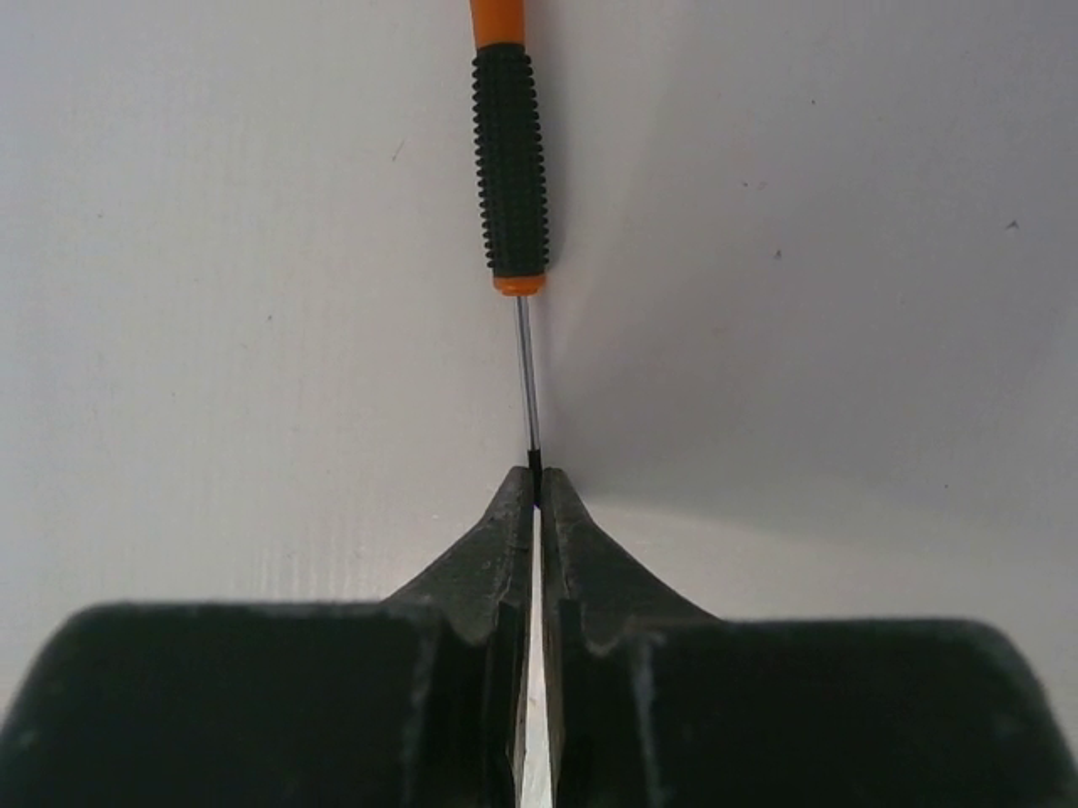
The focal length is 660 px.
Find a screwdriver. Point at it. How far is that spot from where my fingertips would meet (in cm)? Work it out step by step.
Where the fingertips would meet: pixel (536, 478), depth ≈ 14.9 cm
Screwdriver: pixel (502, 91), depth ≈ 12.4 cm
Forward = object depth − fingertip depth = 12.4 − 14.9 = -2.5 cm
Right of the fingertips ≈ -0.6 cm
Down from the fingertips ≈ -7.6 cm
Straight-line distance = √(forward² + right² + down²) = √((-2.5)² + (-0.6)² + (-7.6)²) = 8.0 cm
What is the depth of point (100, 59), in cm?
16.8
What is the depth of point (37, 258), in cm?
19.3
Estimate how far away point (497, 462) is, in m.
0.15
